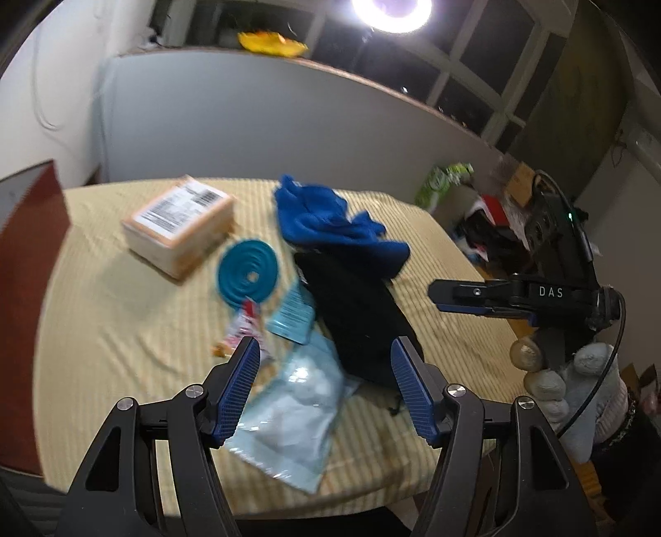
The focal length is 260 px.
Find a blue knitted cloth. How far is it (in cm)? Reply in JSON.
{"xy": [313, 219], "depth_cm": 29.1}
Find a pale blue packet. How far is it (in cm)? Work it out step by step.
Location: (292, 321)
Edge pixels: (281, 303), (312, 325)
Apparent span = √((312 − 281)² + (325 − 303)²) = 38 px
Real span ≈ 3.6 cm
Distance from the camera = focal length × real span ÷ apparent span = 260 × 3.6 ÷ 38 = 24.6 cm
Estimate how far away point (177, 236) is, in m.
0.197
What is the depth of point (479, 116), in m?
1.427
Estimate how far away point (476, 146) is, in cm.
81.3
